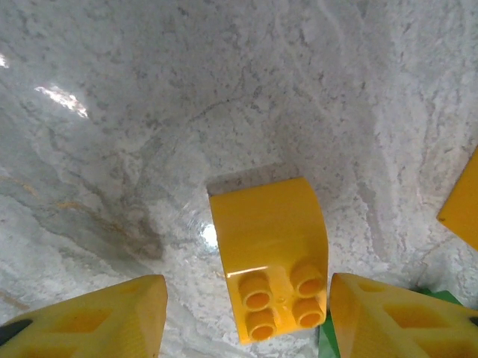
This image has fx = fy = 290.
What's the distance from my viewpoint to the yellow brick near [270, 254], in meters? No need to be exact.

0.08

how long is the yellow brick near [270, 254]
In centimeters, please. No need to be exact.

5

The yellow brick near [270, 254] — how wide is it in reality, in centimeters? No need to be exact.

3

